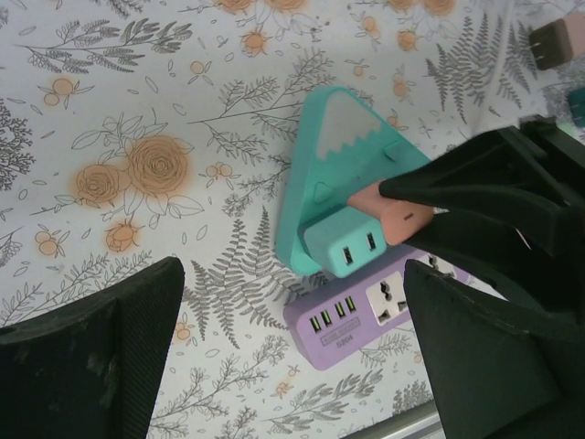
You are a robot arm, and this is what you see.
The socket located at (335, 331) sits 10.7 inches from the camera.
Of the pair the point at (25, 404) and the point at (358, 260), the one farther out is the point at (358, 260).
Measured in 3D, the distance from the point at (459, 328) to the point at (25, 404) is 4.0 inches.
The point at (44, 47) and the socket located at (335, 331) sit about 11.1 inches from each other.
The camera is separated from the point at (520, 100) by 14.1 inches.
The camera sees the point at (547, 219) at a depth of 5.7 inches.
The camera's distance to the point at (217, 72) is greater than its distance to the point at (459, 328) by 6.7 inches.
